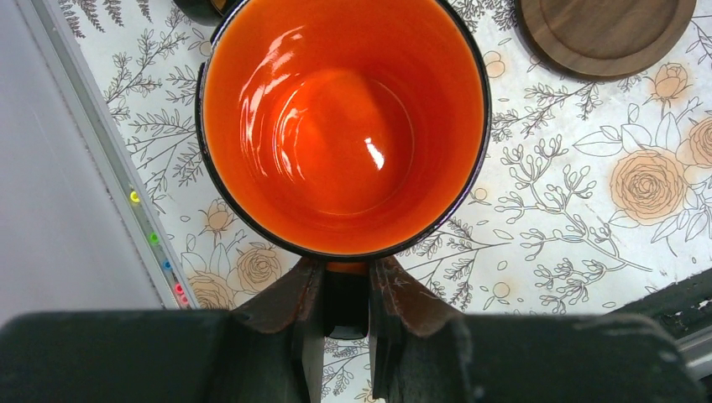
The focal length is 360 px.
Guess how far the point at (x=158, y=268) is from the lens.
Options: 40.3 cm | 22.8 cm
22.8 cm
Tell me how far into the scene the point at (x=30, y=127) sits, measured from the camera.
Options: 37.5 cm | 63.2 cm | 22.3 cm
22.3 cm
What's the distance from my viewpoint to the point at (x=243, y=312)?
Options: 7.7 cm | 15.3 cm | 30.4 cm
7.7 cm
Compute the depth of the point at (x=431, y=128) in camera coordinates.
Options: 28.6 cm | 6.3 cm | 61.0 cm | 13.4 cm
13.4 cm
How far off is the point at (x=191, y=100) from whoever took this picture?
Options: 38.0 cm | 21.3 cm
21.3 cm
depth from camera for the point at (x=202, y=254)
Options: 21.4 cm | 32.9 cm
21.4 cm
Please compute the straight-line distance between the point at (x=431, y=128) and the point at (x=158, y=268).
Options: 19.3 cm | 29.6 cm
19.3 cm
